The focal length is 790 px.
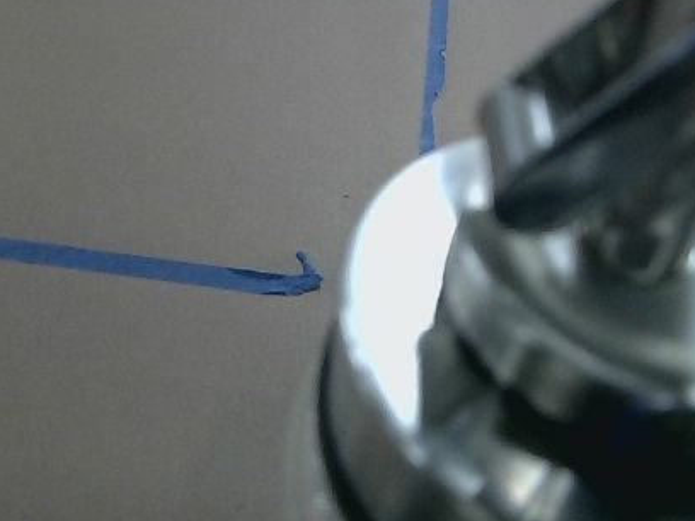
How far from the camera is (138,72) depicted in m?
0.37

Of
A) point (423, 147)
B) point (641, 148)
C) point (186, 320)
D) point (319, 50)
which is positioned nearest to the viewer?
point (641, 148)

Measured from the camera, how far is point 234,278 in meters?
0.28

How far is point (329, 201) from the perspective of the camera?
12.52 inches

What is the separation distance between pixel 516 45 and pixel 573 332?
323mm

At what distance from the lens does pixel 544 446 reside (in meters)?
0.12

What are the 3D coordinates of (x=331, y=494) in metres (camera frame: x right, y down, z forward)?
(-0.003, 0.043, 0.147)

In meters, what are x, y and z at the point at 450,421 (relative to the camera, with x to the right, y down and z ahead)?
(0.016, 0.025, 0.125)

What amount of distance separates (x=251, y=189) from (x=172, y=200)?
0.03 metres

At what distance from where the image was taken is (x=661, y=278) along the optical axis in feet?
0.43

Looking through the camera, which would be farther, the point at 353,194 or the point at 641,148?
the point at 353,194

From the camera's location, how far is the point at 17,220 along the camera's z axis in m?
0.29

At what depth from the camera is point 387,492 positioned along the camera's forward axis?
0.418ft

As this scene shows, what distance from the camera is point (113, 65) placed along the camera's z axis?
36.8 centimetres

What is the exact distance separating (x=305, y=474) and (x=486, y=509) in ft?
0.41

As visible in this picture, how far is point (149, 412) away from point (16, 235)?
3.64 inches

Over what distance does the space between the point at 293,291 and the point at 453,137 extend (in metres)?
0.12

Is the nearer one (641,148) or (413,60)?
(641,148)

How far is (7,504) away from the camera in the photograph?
0.22m

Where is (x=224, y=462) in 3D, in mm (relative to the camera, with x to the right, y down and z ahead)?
(-36, 59, 236)

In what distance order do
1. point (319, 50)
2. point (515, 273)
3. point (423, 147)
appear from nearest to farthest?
point (515, 273) < point (423, 147) < point (319, 50)

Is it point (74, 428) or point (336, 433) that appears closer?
point (336, 433)

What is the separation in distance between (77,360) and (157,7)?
22.2 cm
